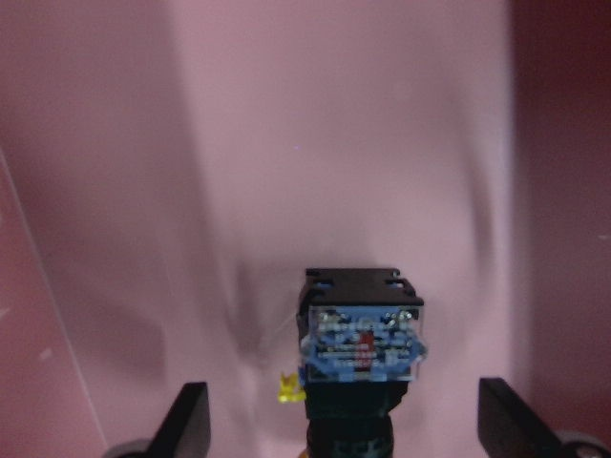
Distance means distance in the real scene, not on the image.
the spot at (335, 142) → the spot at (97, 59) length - 2.9 in
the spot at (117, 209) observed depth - 5.5 in
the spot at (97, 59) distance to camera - 5.0 in
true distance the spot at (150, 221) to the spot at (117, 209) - 0.4 in
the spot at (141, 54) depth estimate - 5.0 in
